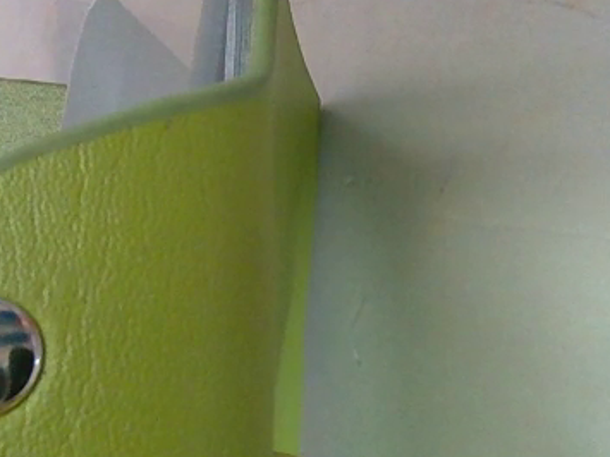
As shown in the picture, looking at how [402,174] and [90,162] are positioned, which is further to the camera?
[402,174]

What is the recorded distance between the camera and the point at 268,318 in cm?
6.4

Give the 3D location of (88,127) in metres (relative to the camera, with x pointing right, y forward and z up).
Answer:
(-0.020, 0.060, 0.009)

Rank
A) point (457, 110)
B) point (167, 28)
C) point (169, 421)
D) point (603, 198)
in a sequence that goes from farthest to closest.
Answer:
1. point (167, 28)
2. point (457, 110)
3. point (603, 198)
4. point (169, 421)

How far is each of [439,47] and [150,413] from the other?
9.3 centimetres

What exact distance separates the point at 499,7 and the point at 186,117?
74 mm

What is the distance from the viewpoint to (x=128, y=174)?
6.0cm

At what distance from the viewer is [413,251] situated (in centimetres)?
12.9

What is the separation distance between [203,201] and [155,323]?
12 mm

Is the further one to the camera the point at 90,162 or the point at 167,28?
the point at 167,28

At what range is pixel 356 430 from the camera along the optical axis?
0.138 m

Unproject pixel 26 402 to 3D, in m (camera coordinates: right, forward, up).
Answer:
(-0.024, 0.055, -0.015)

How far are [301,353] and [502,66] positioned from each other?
7.3 cm

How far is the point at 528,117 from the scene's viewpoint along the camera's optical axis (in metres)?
0.111

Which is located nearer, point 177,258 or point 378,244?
point 177,258

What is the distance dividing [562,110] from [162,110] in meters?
0.069

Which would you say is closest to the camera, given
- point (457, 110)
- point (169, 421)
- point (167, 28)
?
point (169, 421)

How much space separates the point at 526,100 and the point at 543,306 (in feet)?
0.107

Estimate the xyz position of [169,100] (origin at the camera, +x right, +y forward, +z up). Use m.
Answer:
(-0.013, 0.063, 0.012)

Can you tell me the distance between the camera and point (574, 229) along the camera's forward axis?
0.343 ft

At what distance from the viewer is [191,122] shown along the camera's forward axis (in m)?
0.062

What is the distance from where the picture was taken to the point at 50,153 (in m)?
0.059

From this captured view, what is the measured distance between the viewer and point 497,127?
0.116 m
